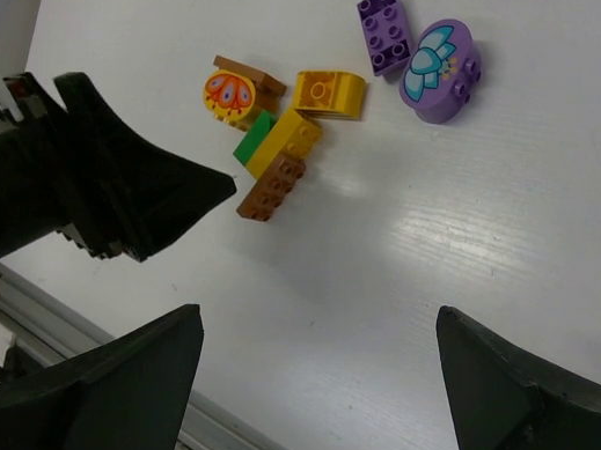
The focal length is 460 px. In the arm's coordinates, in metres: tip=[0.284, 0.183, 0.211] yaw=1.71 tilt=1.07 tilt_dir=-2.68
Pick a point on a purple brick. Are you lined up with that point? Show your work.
Purple brick: at (386, 27)
Where the gripper would land, going straight down: (467, 312)
Gap right in the image ~ -0.047 m
Gap up in the image ~ 0.212 m
Image right, in the arm's axes = (cos(yaw), sin(yaw)) = (cos(1.71), sin(1.71)) = (-0.139, 0.990)
Image up, in the arm's axes = (-sin(yaw), cos(yaw)) = (-0.990, -0.139)
Move = gap right * image right + gap up * image up = -0.047 * (-0.139, 0.990) + 0.212 * (-0.990, -0.139) = (-0.203, -0.076) m
Target = tip + move = (0.284, 0.183) + (-0.203, -0.076) = (0.081, 0.107) m
Length of the move = sqrt((-0.203)**2 + (-0.076)**2) = 0.217 m
Lined up (within 0.02 m)? 0.217 >= 0.02, so no
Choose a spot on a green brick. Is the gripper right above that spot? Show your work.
Green brick: at (264, 123)
Where the gripper would land, going straight down: (467, 312)
Gap right in the image ~ -0.151 m
Gap up in the image ~ 0.153 m
Image right, in the arm's axes = (cos(yaw), sin(yaw)) = (cos(1.71), sin(1.71)) = (-0.139, 0.990)
Image up, in the arm's axes = (-sin(yaw), cos(yaw)) = (-0.990, -0.139)
Move = gap right * image right + gap up * image up = -0.151 * (-0.139, 0.990) + 0.153 * (-0.990, -0.139) = (-0.130, -0.171) m
Target = tip + move = (0.284, 0.183) + (-0.130, -0.171) = (0.154, 0.012) m
Length of the move = sqrt((-0.130)**2 + (-0.171)**2) = 0.215 m
Lined up (within 0.02 m)? 0.215 >= 0.02, so no
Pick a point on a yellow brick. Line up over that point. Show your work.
Yellow brick: at (331, 94)
Where the gripper would land, going straight down: (467, 312)
Gap right in the image ~ -0.092 m
Gap up in the image ~ 0.167 m
Image right, in the arm's axes = (cos(yaw), sin(yaw)) = (cos(1.71), sin(1.71)) = (-0.139, 0.990)
Image up, in the arm's axes = (-sin(yaw), cos(yaw)) = (-0.990, -0.139)
Move = gap right * image right + gap up * image up = -0.092 * (-0.139, 0.990) + 0.167 * (-0.990, -0.139) = (-0.153, -0.114) m
Target = tip + move = (0.284, 0.183) + (-0.153, -0.114) = (0.131, 0.069) m
Length of the move = sqrt((-0.153)**2 + (-0.114)**2) = 0.191 m
Lined up to begin with (within 0.02 m)? 0.191 >= 0.02, so no
